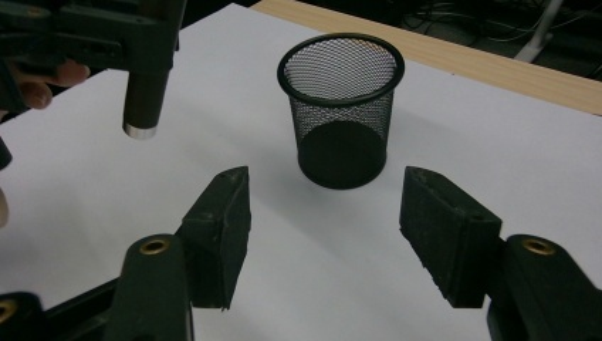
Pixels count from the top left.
Would the cup near (341,107) go between two walls 5 inches apart? (yes/no)
Answer:
Yes
How long do you think the cup near (341,107) is, in inches?
Answer:
5.0
In this picture, how far from the camera is the cup near (341,107), in inches?
Answer:
7.7
